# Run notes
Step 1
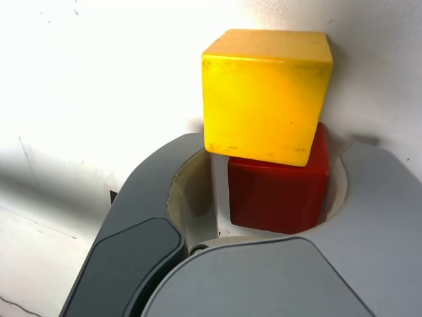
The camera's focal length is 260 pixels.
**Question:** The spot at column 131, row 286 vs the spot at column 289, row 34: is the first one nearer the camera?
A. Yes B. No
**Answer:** A. Yes

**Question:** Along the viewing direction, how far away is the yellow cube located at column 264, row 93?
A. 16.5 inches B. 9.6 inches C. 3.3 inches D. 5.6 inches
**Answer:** C. 3.3 inches

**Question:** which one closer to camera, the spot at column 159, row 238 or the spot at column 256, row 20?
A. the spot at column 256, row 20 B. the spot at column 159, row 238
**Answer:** B. the spot at column 159, row 238

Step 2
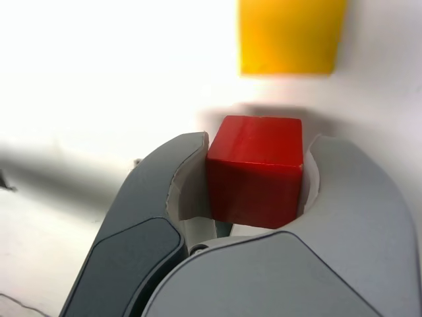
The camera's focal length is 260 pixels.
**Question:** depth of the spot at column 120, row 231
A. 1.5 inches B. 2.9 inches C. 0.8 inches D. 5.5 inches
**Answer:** B. 2.9 inches

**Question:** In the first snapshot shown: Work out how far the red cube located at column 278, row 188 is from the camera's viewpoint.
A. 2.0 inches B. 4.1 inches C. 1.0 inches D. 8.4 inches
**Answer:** B. 4.1 inches

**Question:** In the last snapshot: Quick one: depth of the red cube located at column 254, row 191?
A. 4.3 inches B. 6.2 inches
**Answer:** A. 4.3 inches

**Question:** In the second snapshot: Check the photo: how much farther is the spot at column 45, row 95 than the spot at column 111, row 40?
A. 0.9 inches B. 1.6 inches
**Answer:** B. 1.6 inches

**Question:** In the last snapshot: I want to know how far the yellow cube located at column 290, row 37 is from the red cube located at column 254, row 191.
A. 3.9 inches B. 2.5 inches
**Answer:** B. 2.5 inches

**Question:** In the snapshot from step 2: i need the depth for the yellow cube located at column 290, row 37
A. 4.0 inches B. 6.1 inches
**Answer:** A. 4.0 inches

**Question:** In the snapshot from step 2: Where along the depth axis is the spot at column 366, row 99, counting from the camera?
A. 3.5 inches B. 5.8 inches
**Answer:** B. 5.8 inches

